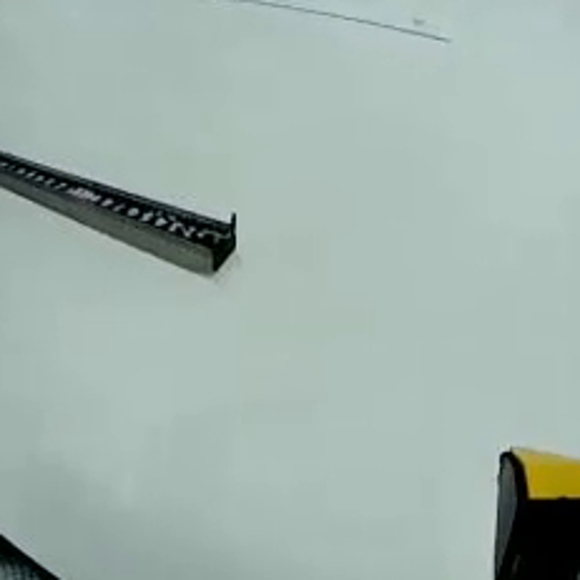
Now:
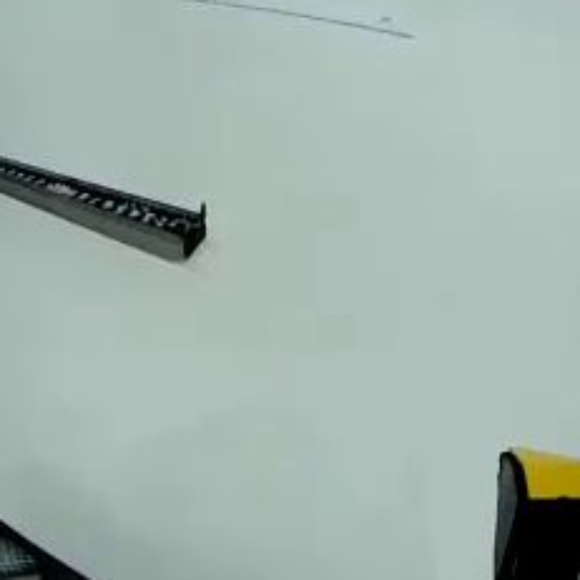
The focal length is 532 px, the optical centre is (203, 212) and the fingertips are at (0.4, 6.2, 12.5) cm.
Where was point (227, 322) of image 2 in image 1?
[252, 337]
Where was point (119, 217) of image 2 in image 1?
[143, 224]
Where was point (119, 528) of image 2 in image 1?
[125, 525]
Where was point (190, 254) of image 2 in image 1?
[217, 267]
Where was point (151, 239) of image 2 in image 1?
[177, 249]
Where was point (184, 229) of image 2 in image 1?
[212, 240]
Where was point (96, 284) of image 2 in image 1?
[117, 295]
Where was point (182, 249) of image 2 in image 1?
[209, 261]
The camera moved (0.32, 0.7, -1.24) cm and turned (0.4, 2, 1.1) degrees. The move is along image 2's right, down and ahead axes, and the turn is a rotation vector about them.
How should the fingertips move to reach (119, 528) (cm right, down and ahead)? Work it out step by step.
In image 1: (125, 525)
Lens distortion: too large to triangulate
Estimated depth ≈ 18.6 cm
Right of the camera ≈ -3.4 cm
Down from the camera ≈ 12.8 cm
From the fingertips = (right, down, depth) - fingertips = (-3.4, 12.8, 18.6) - (0.4, 6.2, 12.5) = (-3.8, 6.6, 6.1) cm
If I closed now, would that point be between the fingertips? no
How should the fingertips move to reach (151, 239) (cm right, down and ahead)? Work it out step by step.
In image 1: (177, 249)
Lens distortion: small
Without the rotation = (177, 249) rotated by (-0.4, -2, -1.1) degrees = (159, 253)
Disparity in y = 253 - 239 = 14 px
Pixels from centre = 253 - 212 = 41 px
Depth = (focal length · move down - pixels from centre · move ahead) / disparity = (532 · 0.7 - 41 · (-1.24)) / 14 = (372.4 - (-50.84)) / 14 = 423.24 / 14 = 30.2 cm
Right of the camera = (x - centre x) · depth / focal length = (151 - 203) · 30.2 / 532 = -3.0 cm
Down from the camera = (y - centre y) · depth / focal length = (239 - 212) · 30.2 / 532 = 1.5 cm
From the fingertips = (right, down, depth) - fingertips = (-3.0, 1.5, 30.2) - (0.4, 6.2, 12.5) = (-3.4, -4.7, 17.7) cm
If I closed now, would that point be between the fingertips? no
